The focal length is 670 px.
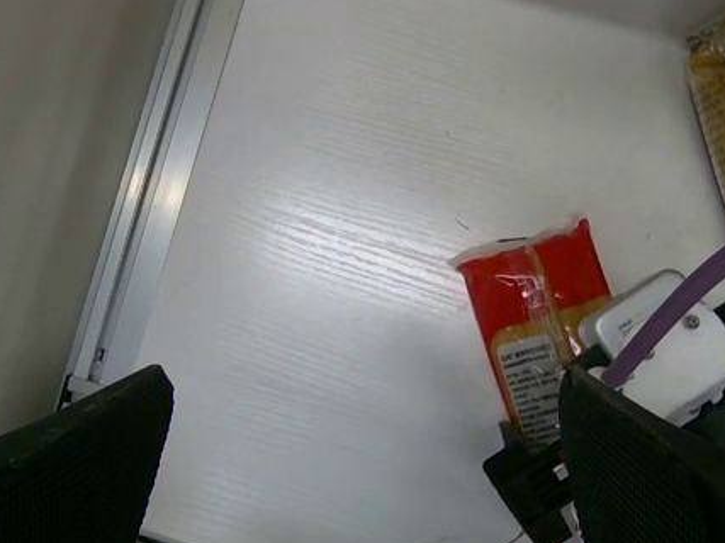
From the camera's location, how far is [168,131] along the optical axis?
452 millimetres

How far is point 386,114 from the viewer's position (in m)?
0.430

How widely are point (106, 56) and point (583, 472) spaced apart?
0.440m

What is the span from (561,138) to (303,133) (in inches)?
6.46

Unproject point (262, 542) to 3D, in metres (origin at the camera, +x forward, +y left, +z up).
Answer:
(0.419, 0.064, -0.172)

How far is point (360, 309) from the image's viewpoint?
42.3 cm

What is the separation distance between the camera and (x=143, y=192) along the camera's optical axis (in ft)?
1.473

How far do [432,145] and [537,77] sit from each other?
79mm

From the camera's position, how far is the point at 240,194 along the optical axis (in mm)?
434

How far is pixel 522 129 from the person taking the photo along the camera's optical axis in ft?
1.385

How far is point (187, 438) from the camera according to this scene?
0.427 m

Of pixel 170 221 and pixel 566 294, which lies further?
pixel 170 221

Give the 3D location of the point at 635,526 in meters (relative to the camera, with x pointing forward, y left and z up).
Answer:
(0.096, -0.041, -0.038)

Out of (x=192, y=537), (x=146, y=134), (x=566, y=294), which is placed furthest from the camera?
(x=146, y=134)

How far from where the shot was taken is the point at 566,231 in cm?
41.5

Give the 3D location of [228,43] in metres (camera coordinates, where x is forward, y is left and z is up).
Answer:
(0.447, 0.088, 0.150)

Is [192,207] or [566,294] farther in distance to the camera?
[192,207]

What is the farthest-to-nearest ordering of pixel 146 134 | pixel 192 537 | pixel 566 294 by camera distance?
1. pixel 146 134
2. pixel 192 537
3. pixel 566 294

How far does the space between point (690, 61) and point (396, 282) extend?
0.224m

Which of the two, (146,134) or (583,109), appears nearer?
(583,109)

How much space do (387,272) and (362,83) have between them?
4.80 inches

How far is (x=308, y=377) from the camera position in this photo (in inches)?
16.65

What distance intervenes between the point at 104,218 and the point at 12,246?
65mm
